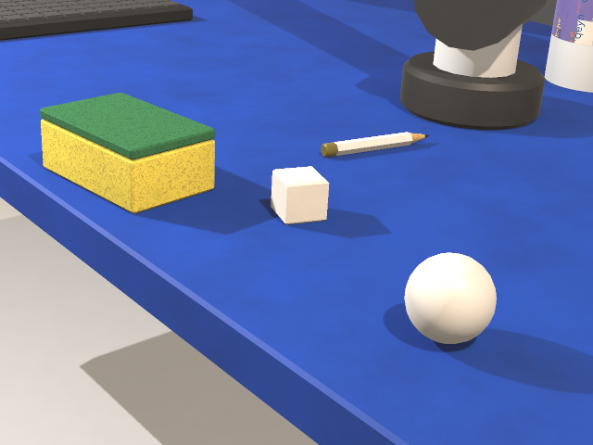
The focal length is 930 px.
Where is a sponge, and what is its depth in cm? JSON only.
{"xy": [128, 150], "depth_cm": 50.8}
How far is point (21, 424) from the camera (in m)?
1.61
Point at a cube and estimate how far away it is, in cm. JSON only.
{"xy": [299, 195], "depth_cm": 51.5}
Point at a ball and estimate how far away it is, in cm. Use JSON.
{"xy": [450, 298], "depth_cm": 39.1}
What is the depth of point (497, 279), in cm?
47.4
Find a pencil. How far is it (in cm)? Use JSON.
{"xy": [370, 144], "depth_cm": 63.6}
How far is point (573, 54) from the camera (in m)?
0.81
